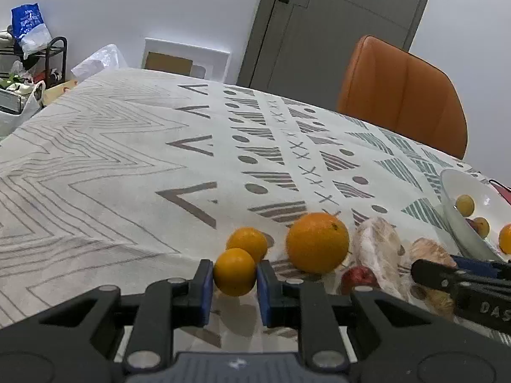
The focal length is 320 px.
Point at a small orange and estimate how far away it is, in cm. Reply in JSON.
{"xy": [316, 241], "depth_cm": 18.1}
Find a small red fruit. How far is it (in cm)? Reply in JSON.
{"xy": [356, 276], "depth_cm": 18.2}
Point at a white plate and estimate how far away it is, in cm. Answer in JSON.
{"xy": [493, 207], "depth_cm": 33.1}
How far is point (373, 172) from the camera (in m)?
0.331
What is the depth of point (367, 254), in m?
0.203
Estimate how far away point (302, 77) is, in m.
1.599
